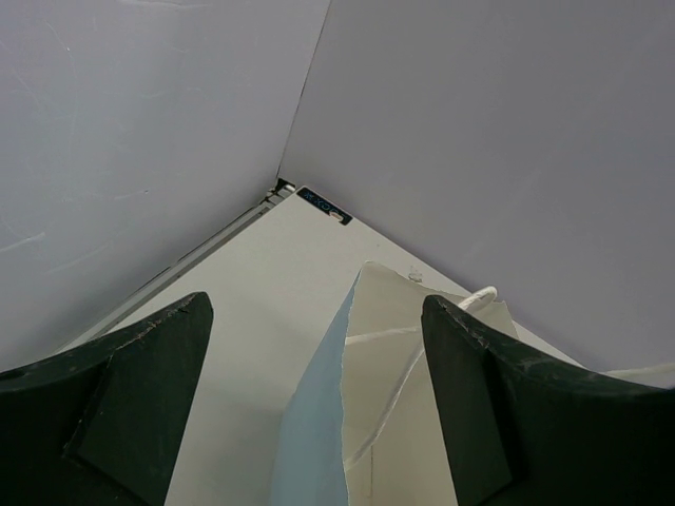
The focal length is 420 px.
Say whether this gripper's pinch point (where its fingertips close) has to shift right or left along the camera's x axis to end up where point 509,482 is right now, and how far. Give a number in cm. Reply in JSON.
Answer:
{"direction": "right", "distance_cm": 3.9}

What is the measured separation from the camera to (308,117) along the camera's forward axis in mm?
698

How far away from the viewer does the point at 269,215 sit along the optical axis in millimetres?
698

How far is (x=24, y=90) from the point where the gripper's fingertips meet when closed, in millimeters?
271

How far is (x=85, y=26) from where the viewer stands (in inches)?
11.41

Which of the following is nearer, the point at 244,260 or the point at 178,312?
the point at 178,312

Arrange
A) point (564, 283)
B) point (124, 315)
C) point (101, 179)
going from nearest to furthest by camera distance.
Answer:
1. point (101, 179)
2. point (124, 315)
3. point (564, 283)

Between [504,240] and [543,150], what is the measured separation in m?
0.16

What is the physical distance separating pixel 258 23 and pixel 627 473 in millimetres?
517

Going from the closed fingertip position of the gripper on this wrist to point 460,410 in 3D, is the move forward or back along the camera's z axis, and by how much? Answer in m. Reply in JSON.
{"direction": "back", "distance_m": 0.045}

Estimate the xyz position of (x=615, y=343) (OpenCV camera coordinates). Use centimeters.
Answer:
(47.7, 14.4, 68.4)

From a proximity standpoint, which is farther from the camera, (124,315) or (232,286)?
(232,286)

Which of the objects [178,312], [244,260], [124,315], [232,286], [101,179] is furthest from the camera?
[244,260]

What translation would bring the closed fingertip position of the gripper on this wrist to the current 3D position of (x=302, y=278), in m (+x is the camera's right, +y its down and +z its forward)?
(-0.036, 0.016, 0.475)

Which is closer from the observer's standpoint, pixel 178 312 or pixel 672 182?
pixel 178 312

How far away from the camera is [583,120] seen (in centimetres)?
53.3

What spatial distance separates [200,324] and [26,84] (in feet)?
0.83

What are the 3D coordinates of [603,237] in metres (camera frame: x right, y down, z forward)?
(0.402, -0.028, 0.601)

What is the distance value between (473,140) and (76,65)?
0.50 m

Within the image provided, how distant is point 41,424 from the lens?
0.209 feet

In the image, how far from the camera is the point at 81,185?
368 millimetres

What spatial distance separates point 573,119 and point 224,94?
44.6 centimetres

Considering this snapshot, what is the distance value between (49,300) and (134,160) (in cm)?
16.6

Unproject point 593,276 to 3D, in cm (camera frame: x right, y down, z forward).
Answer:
(41.0, 3.1, 63.9)

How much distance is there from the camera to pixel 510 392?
7.5 cm

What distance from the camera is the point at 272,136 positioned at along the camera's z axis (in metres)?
0.67

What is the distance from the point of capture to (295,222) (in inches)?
27.82
